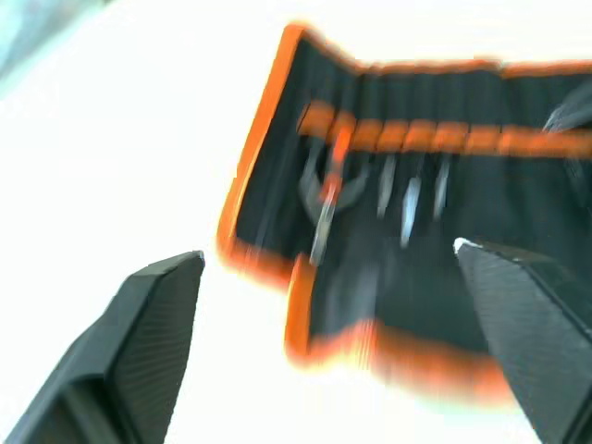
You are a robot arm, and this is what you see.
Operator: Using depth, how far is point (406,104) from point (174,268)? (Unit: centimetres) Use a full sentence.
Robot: The estimated distance from point (174,268) to point (406,104) is 18.3 cm.
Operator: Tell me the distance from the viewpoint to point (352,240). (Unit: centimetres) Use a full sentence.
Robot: Point (352,240) has a depth from the camera of 17.8 cm.
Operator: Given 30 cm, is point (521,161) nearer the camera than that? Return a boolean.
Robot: true
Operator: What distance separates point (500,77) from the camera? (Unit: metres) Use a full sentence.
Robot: Point (500,77) has a depth from the camera of 0.217 m.
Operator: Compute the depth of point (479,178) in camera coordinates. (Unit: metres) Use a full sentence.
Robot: In camera coordinates, point (479,178) has a depth of 0.190 m.
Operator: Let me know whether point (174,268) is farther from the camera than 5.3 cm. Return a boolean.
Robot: true
